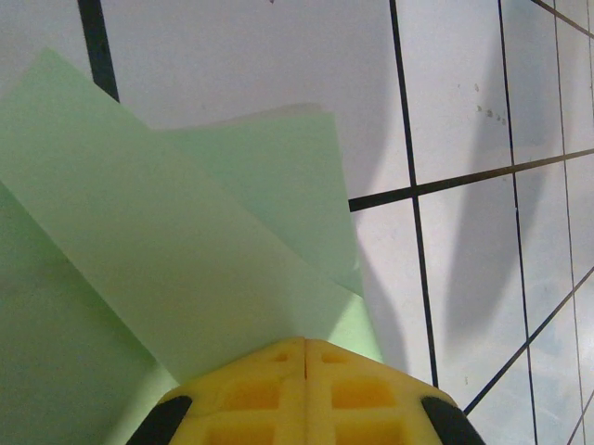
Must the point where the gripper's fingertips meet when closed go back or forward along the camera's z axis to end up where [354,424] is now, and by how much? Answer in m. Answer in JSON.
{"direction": "back", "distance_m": 0.035}

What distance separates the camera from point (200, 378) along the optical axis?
71 millimetres

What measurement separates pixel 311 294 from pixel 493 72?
16.0 cm

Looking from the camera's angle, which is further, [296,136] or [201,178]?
[296,136]

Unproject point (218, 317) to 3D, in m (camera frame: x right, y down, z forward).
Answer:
(-0.017, 0.020, 0.080)

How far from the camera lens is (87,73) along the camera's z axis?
0.07 meters

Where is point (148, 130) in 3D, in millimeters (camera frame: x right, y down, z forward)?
(-29, -19, 73)

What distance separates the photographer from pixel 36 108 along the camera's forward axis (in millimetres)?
62

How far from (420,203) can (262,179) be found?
72 millimetres

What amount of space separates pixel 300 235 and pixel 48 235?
0.06m

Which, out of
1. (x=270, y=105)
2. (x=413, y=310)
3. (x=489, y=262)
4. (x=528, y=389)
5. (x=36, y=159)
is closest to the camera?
(x=36, y=159)

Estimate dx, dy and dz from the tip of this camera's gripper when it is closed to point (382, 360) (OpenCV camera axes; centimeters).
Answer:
(2.8, 1.1, 2.8)

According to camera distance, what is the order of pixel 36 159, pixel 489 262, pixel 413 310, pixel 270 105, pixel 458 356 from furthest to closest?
pixel 489 262 → pixel 458 356 → pixel 413 310 → pixel 270 105 → pixel 36 159

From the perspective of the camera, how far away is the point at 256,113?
9.1cm

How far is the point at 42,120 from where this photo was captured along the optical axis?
0.06m

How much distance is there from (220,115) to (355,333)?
0.07 metres

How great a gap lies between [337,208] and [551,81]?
230mm

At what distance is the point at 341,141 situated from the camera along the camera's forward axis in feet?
0.36

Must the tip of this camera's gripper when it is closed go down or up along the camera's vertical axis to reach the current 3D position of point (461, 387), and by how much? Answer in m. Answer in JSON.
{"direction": "down", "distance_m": 0.036}

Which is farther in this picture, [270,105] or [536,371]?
[536,371]

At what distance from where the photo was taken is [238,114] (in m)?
0.09

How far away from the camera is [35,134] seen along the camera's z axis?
0.201ft

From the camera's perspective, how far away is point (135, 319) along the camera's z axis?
70 millimetres

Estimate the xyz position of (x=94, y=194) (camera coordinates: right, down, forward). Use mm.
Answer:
(-36, -5, 66)

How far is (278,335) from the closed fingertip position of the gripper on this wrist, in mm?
9

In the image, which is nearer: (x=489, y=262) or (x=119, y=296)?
(x=119, y=296)
